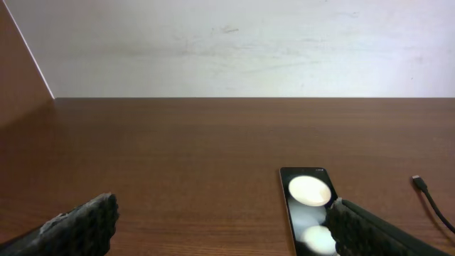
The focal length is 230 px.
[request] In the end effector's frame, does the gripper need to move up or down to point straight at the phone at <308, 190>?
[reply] Down
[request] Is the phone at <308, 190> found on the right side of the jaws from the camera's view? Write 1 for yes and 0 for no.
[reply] 1
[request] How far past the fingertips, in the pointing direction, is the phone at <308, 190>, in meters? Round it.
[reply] Roughly 0.18 m
